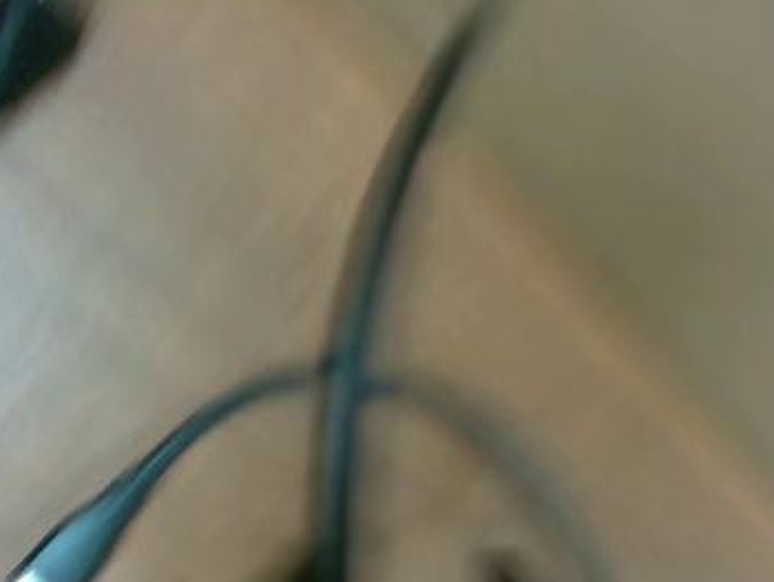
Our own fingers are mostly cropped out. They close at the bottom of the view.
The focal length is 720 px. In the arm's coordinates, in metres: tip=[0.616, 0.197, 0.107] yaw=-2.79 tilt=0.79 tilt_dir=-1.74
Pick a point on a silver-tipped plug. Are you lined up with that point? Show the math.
Silver-tipped plug: at (36, 576)
Spot straight below the gripper: (220, 526)
Gap right in the image ≈ -0.044 m
Gap up in the image ≈ -0.012 m
Image right, in the arm's axes = (cos(yaw), sin(yaw)) = (cos(-2.79), sin(-2.79)) = (-0.939, -0.344)
Image up, in the arm's axes = (-sin(yaw), cos(yaw)) = (0.344, -0.939)
Move = gap right × image right + gap up × image up = -0.044 × (-0.939, -0.344) + (-0.012) × (0.344, -0.939) = (0.037, 0.026) m
Target = tip + move = (0.616, 0.197) + (0.037, 0.026) = (0.653, 0.223) m
Distance to move = √(0.037² + 0.026²) = 0.045 m
Lined up (within 0.02 m)? 0.045 ≥ 0.02, so no
